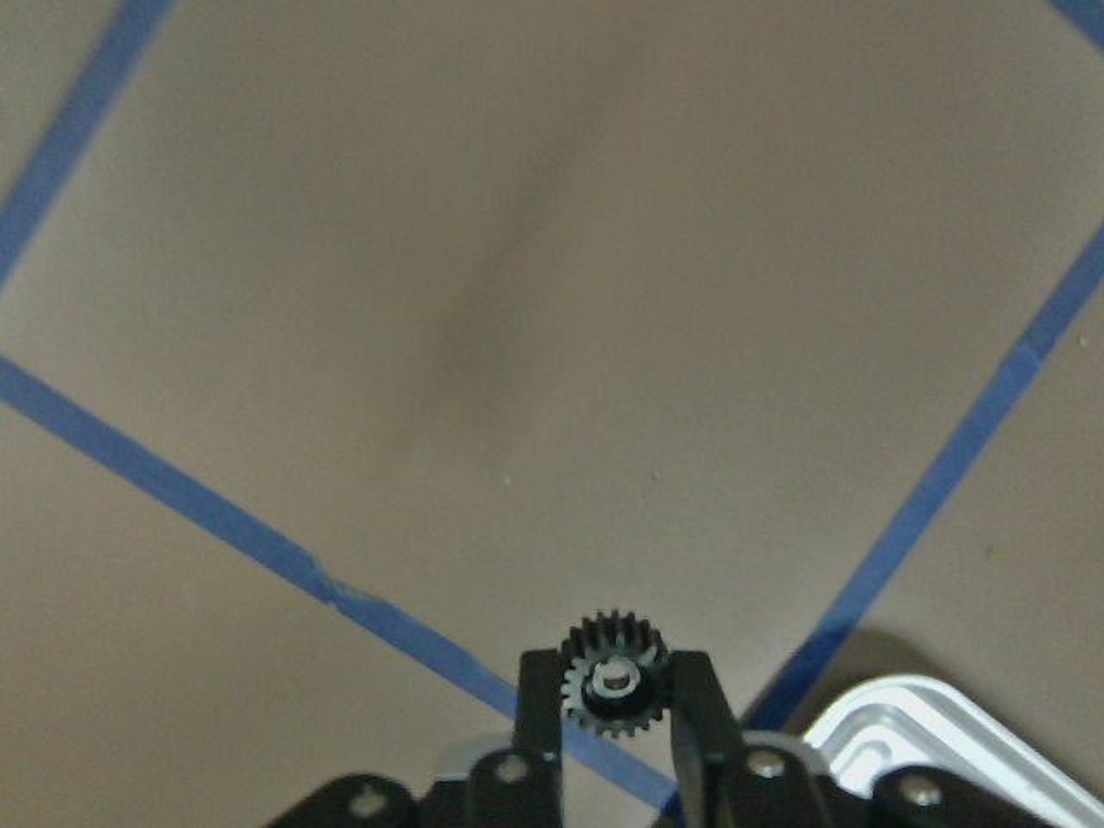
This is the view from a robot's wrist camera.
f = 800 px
How far should the jaws open to grab the small dark toothed bearing gear at x=614, y=656?

0.02 meters

